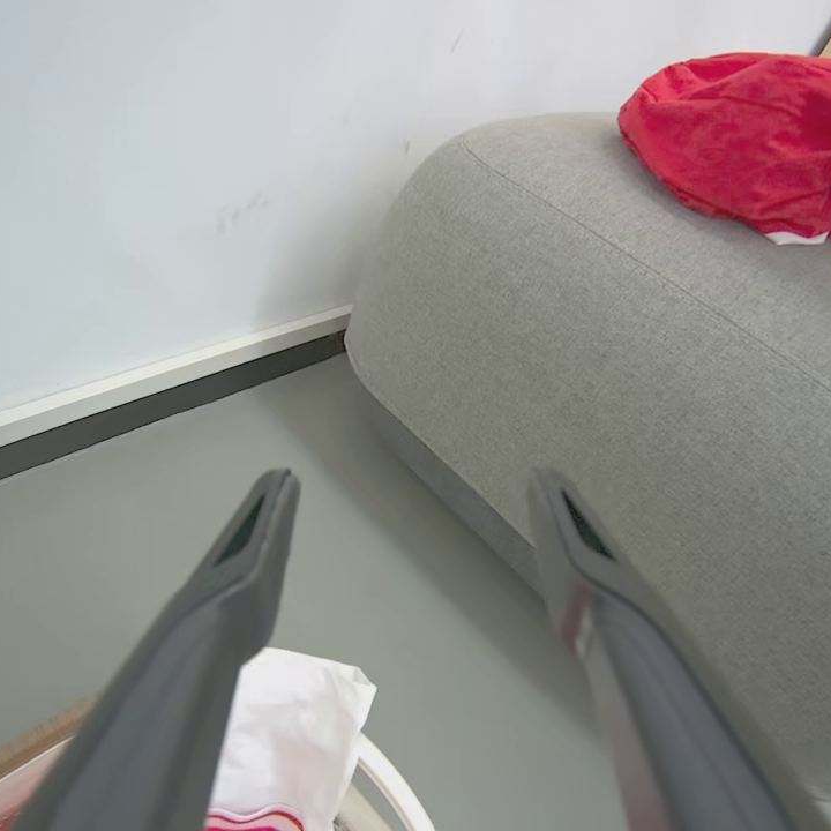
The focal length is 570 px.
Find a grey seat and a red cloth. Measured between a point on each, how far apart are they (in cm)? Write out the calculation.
Grey seat: pixel (821, 419), depth ≈ 31.0 cm
Red cloth: pixel (764, 134), depth ≈ 34.2 cm
Difference across the image ≈ 17.6 cm
Depth difference = 34.2 − 31.0 = 3.2 cm
Distance = √(difference across the image² + depth difference²) = √(17.6² + 3.2²) = 17.9 cm
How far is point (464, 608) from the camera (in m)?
0.494
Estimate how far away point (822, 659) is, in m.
0.327
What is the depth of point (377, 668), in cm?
44.1
